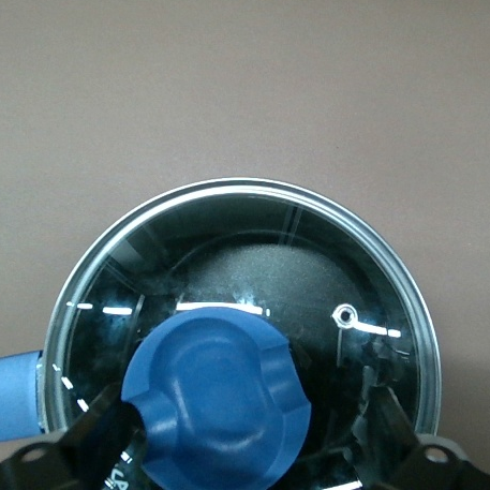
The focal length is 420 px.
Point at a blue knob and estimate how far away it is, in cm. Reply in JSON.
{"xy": [212, 385], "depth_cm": 13.2}
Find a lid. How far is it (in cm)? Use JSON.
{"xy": [267, 249], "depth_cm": 22.1}
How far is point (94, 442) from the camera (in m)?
0.122
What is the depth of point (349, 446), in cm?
18.5
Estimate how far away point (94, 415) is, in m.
0.126
